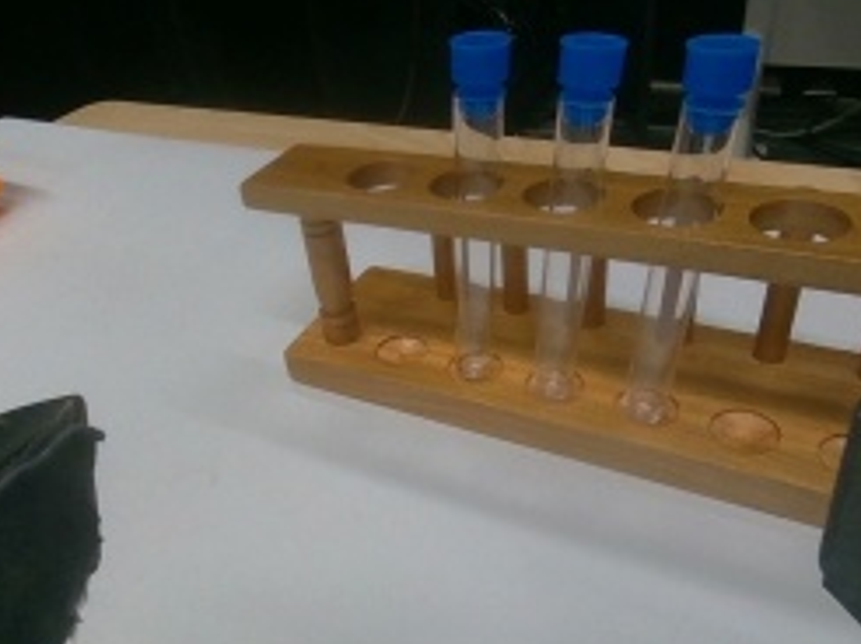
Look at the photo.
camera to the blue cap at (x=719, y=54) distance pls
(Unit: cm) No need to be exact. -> The camera is 17 cm from the blue cap at (x=719, y=54).
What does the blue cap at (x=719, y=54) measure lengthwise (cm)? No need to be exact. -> It measures roughly 2 cm.
